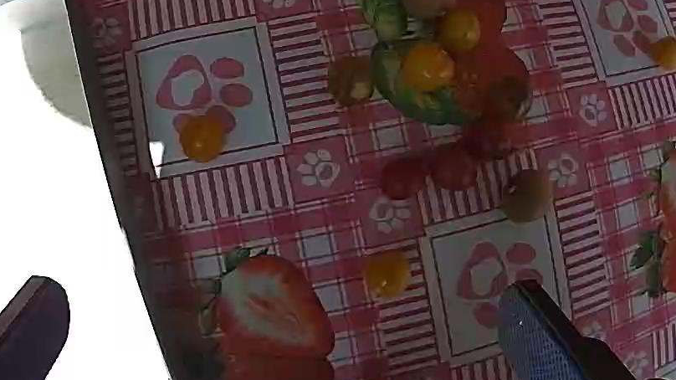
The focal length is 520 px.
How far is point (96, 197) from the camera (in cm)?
24.3
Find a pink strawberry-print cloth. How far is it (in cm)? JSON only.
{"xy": [235, 30], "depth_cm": 26.1}
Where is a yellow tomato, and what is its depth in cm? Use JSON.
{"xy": [426, 69], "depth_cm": 23.6}
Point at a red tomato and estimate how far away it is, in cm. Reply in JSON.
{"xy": [449, 166], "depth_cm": 23.0}
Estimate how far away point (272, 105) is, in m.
0.253
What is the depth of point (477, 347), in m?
0.228
